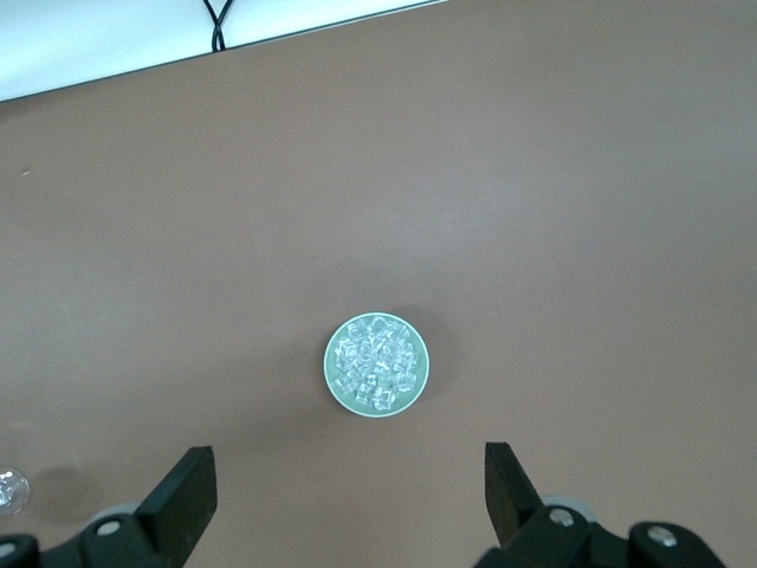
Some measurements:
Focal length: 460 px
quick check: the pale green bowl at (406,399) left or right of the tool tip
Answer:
right
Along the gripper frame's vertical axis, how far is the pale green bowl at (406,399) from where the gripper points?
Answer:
13.6 centimeters down
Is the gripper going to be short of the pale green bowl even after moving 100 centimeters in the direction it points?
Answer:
Nope
